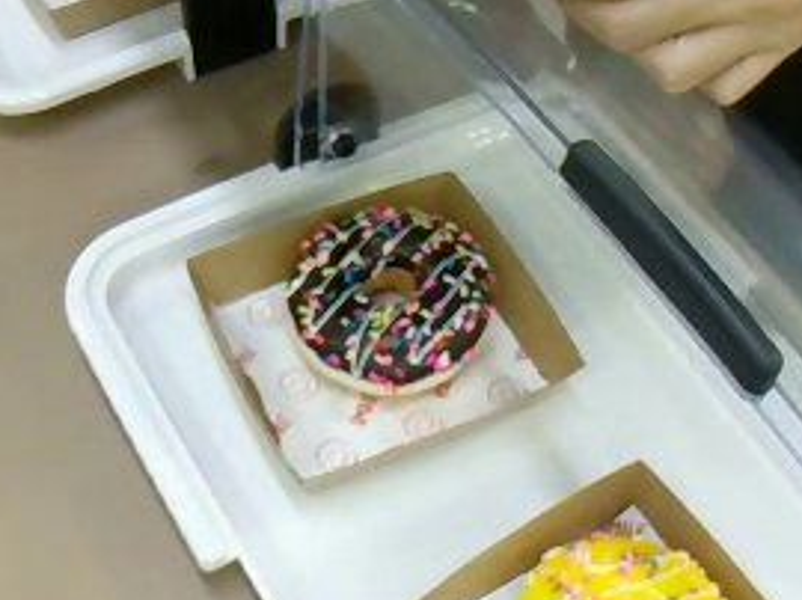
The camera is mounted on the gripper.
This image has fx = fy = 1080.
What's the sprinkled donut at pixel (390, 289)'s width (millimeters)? 90 mm
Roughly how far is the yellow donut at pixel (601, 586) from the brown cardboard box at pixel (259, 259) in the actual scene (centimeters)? 22.0 cm
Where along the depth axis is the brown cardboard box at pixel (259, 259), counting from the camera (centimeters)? 49.9 cm
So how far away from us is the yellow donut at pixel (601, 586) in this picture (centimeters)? 41.9 cm
